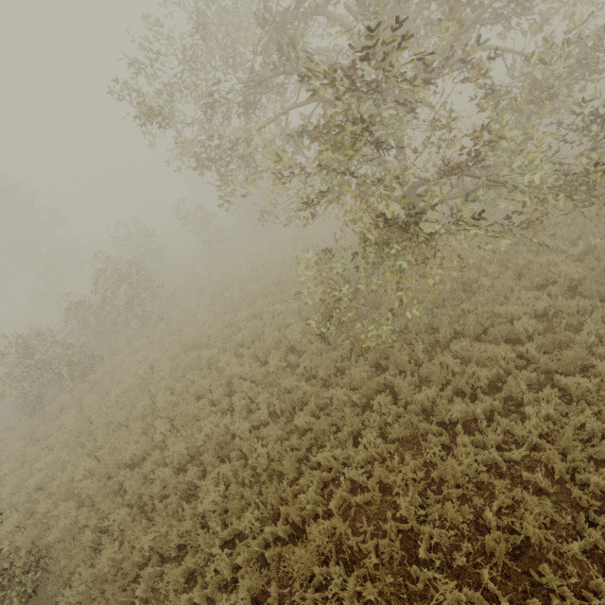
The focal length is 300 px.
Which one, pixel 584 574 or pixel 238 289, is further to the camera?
pixel 238 289

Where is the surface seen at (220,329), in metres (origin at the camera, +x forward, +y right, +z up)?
(11.96, -3.23, -1.07)

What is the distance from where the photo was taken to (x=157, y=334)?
563 inches

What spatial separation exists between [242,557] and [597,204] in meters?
9.91

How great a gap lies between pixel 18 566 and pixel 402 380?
847 cm

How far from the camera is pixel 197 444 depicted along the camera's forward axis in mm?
7617

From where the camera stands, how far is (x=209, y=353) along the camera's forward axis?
10812 millimetres

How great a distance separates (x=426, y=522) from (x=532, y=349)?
4278 millimetres

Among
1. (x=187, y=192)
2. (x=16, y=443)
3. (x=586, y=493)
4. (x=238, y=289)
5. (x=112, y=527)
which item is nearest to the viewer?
(x=586, y=493)

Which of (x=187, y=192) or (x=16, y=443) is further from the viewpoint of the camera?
(x=187, y=192)

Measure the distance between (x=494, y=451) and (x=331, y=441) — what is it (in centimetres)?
309

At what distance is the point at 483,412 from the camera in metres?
6.13

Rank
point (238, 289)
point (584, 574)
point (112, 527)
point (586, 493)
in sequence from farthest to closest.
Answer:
point (238, 289), point (112, 527), point (586, 493), point (584, 574)

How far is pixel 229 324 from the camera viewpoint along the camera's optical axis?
12859 millimetres

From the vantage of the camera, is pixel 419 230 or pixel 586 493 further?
pixel 586 493

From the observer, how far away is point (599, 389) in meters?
5.79

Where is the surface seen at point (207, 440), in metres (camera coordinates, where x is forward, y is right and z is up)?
(7.89, -2.48, -3.61)

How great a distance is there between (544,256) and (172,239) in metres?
28.9

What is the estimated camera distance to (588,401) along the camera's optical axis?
5.66 metres

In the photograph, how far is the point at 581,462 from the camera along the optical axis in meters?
4.78

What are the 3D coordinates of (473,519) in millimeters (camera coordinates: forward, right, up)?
(4629, 2611, -3320)

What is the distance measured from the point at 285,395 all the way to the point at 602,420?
20.0 feet

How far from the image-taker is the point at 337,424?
275 inches
